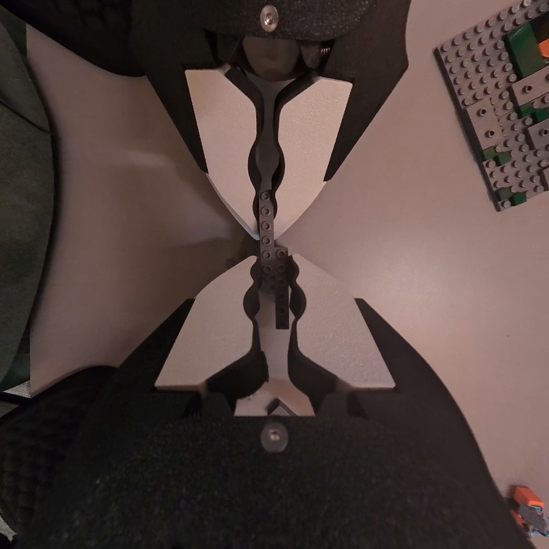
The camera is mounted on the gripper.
Query: What distance is point column 506, row 24 from the camera at?
Result: 159 mm
Query: What distance is point column 179, row 49 from the camera at?
Result: 81 mm
Query: What's the depth of point column 70, row 275 in this frame?
Result: 204 mm
Query: Checking: how far is point column 499, row 434 from point column 506, row 24?
Result: 316 mm
